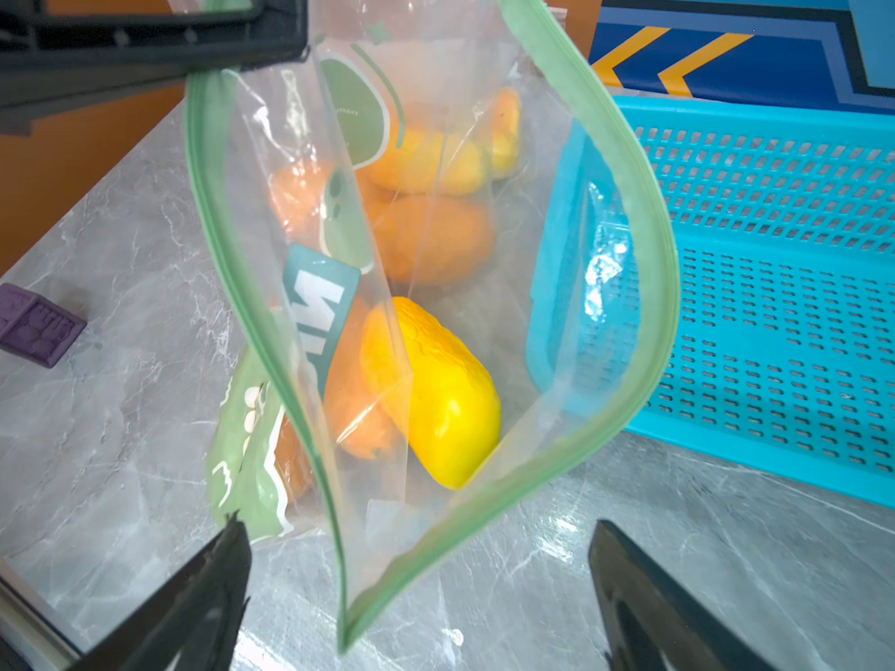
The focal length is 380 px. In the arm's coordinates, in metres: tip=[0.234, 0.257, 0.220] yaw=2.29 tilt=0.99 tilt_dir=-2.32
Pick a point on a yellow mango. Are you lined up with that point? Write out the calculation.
Yellow mango: at (452, 395)
Where the gripper would land if lowered vertically: (464, 554)
Gap right in the image ≈ 0.001 m
Gap up in the image ≈ 0.077 m
Image right, in the arm's axes = (cos(yaw), sin(yaw)) = (cos(2.29), sin(2.29)) = (-0.659, 0.752)
Image up, in the arm's axes = (-sin(yaw), cos(yaw)) = (-0.752, -0.659)
Move = gap right × image right + gap up × image up = 0.001 × (-0.659, 0.752) + 0.077 × (-0.752, -0.659) = (-0.059, -0.050) m
Goal = tip + move = (0.234, 0.257) + (-0.059, -0.050) = (0.175, 0.207) m
Length of the move = √((-0.059)² + (-0.050)²) = 0.077 m
Lined up (within 0.02 m)? 0.077 ≥ 0.02, so no
